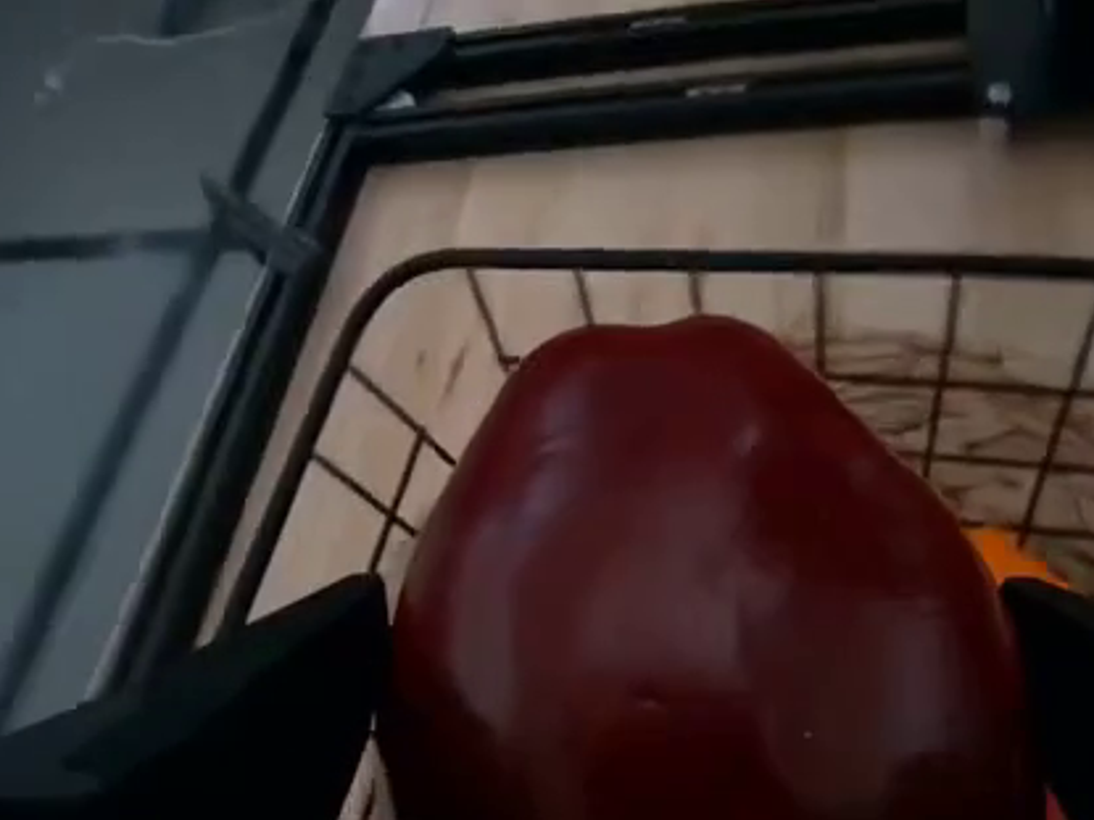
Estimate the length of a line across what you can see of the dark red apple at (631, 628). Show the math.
Real size: about 6.6 cm
Edge pixels: (394, 628), (1008, 628)
Size in pixels = 1008 - 394 = 614 px
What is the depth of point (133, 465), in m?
0.394
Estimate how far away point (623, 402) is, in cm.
9.5
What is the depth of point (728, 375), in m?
0.096
